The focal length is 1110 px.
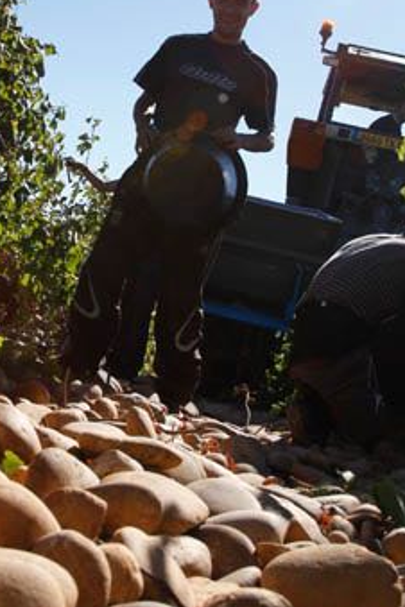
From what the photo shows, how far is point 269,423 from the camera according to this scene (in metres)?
6.33

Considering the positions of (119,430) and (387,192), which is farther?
(387,192)

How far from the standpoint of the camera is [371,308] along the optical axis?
16.3 feet

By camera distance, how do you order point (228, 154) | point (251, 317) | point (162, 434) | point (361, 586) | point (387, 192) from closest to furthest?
point (361, 586) < point (162, 434) < point (228, 154) < point (251, 317) < point (387, 192)

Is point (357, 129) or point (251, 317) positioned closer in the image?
point (251, 317)

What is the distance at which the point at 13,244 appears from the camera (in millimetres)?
5615

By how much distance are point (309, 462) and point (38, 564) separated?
3030mm

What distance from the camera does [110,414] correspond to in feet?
11.6

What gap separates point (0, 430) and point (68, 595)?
2.93ft

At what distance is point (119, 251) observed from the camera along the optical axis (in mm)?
4813

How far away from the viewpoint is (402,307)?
5.04 meters

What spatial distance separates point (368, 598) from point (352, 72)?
8.80 m

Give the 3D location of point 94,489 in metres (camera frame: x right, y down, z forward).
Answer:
(-0.21, 0.36, 2.16)

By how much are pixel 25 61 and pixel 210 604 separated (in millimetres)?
4424

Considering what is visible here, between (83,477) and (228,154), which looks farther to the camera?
(228,154)

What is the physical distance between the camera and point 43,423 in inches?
112

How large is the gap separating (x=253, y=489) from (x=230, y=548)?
2.02 feet

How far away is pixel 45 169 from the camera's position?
6137mm

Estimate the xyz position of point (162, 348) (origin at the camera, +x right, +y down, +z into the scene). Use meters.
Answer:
(-0.18, 0.19, 4.81)

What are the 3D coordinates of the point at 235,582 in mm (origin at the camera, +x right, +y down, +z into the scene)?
(56, 492, 2023)

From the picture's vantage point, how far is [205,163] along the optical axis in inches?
184

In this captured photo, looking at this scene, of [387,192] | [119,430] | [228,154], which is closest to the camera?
[119,430]

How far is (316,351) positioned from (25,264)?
5.49 ft
